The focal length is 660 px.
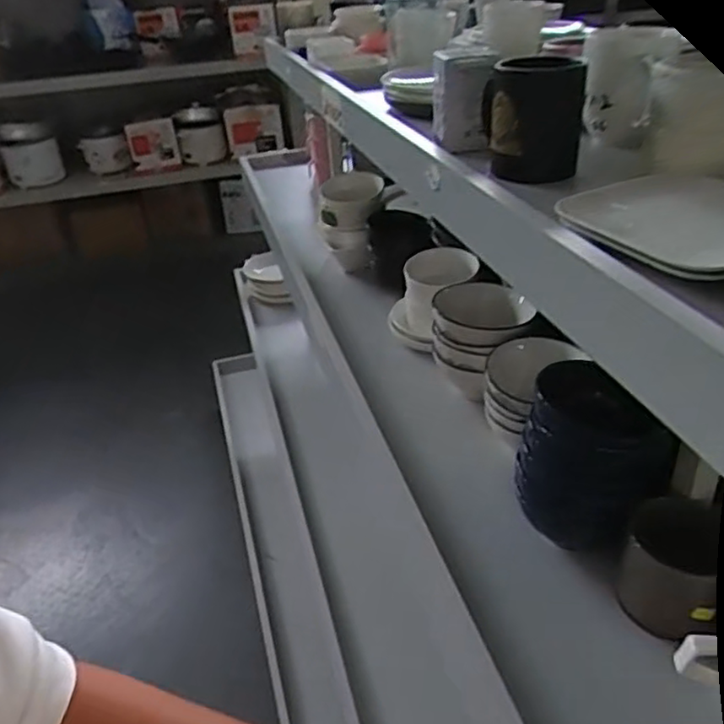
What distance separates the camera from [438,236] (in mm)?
1014

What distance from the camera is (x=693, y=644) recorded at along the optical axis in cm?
46.6

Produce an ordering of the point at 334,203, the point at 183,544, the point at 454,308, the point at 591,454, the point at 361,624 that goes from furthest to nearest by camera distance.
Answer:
1. the point at 183,544
2. the point at 361,624
3. the point at 334,203
4. the point at 454,308
5. the point at 591,454

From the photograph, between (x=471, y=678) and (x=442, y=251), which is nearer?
(x=442, y=251)

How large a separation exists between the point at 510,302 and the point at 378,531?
2.344 feet

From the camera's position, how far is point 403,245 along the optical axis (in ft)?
3.481

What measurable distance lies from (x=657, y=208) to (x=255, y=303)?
1.517 metres

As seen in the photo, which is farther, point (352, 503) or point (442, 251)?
point (352, 503)

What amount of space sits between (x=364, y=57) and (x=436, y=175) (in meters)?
0.674

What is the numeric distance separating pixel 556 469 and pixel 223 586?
70.17 inches

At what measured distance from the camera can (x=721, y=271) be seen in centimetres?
39.7

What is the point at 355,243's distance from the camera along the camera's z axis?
1.130 m

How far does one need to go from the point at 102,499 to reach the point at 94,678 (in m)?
2.204

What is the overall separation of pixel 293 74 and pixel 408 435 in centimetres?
69.6

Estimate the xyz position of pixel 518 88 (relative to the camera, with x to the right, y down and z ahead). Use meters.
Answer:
(0.134, -0.234, 0.561)

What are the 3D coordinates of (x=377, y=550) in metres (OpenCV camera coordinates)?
(0.033, 0.394, 1.372)

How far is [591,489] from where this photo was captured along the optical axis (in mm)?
547

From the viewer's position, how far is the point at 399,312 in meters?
0.989

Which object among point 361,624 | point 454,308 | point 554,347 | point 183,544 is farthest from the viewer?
point 183,544

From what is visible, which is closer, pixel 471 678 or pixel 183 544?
pixel 471 678

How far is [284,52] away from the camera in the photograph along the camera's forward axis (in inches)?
52.60

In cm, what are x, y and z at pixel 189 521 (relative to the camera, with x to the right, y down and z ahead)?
(-58.4, 54.1, 221.9)

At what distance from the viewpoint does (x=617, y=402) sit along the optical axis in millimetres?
547
